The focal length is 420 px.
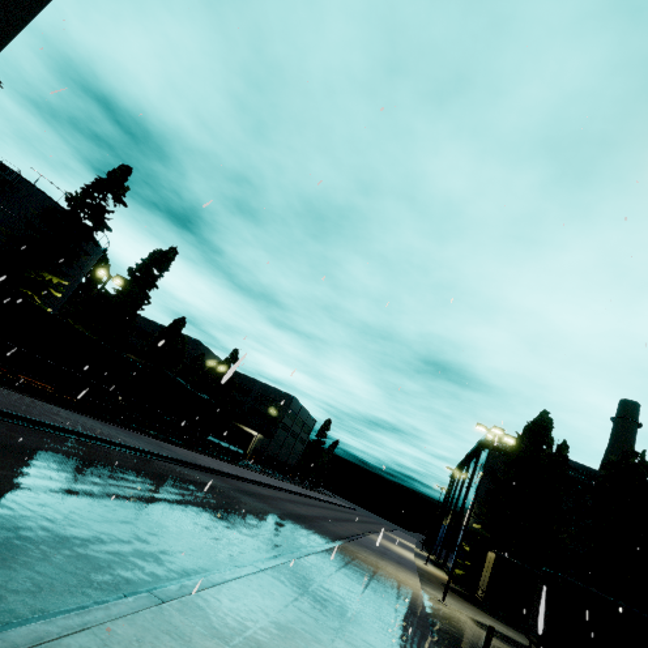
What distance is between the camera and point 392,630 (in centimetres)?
1173

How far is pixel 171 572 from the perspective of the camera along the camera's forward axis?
9195 millimetres

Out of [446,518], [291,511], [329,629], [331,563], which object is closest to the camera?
[329,629]

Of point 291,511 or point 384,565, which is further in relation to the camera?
point 291,511

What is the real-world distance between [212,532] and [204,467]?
719 inches

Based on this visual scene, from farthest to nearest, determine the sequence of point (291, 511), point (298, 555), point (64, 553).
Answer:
1. point (291, 511)
2. point (298, 555)
3. point (64, 553)

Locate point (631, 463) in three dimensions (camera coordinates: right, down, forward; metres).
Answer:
(21.78, 9.84, 28.21)

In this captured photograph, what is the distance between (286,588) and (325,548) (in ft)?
34.9

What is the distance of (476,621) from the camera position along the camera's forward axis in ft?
71.9

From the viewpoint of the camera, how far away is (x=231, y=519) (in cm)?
1826

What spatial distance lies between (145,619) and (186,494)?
13577mm

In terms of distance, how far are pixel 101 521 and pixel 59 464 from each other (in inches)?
180

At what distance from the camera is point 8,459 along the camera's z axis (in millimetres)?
11742

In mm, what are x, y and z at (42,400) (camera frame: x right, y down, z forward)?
(-16210, 4446, 25473)

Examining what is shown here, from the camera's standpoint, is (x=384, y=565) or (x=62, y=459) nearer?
(x=62, y=459)

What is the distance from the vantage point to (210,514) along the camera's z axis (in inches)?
679

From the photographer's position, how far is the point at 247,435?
5414cm

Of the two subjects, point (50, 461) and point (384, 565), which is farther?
point (384, 565)

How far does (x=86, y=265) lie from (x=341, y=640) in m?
44.6

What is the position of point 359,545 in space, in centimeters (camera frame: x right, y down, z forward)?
(266, 1560, 2950)

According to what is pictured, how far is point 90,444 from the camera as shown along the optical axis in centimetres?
1979

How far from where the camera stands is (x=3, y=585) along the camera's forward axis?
597 cm

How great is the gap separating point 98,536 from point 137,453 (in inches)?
603
